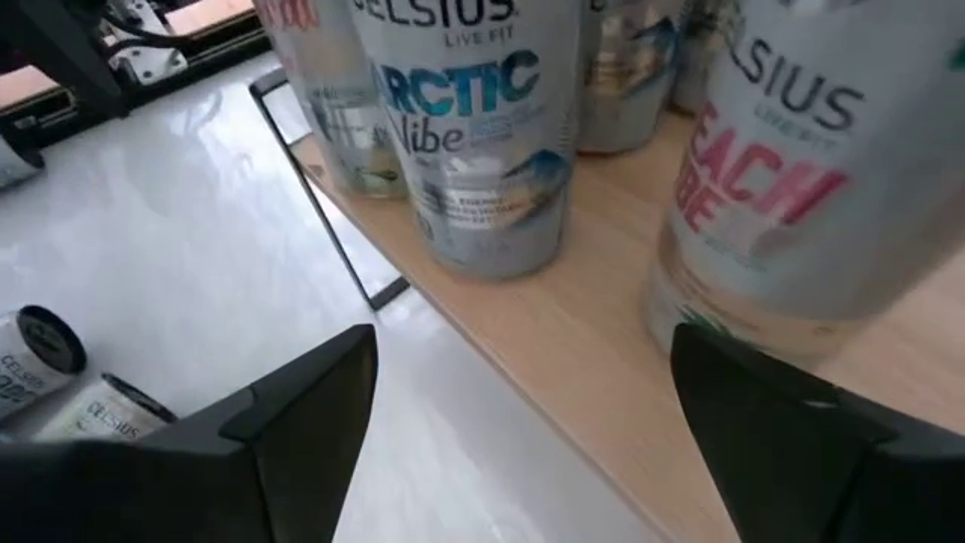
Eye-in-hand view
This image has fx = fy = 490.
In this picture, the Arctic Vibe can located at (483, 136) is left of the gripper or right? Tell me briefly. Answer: Looks like left.
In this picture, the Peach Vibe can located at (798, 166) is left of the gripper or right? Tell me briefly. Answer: Looks like right.
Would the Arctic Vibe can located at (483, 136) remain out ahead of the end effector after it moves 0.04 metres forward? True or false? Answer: False
